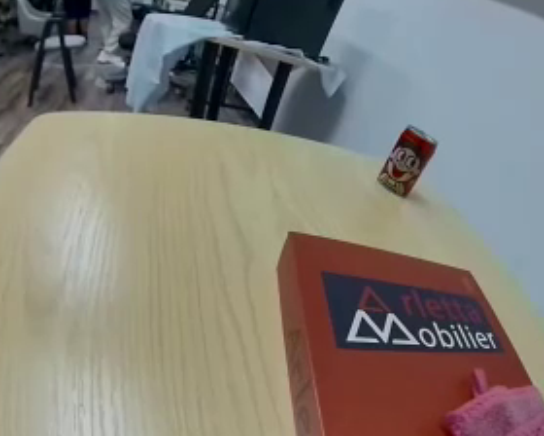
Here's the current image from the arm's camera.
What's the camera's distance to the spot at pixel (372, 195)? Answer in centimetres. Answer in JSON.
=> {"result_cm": 37.2}
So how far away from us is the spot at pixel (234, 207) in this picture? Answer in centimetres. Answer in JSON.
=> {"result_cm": 26.6}
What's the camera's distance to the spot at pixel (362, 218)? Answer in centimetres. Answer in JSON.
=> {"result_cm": 31.3}
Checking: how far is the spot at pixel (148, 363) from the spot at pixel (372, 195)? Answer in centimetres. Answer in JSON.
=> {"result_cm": 31.9}
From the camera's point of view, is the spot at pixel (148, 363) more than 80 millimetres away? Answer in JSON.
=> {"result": true}
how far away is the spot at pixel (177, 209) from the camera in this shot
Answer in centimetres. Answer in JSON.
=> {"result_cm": 24.5}
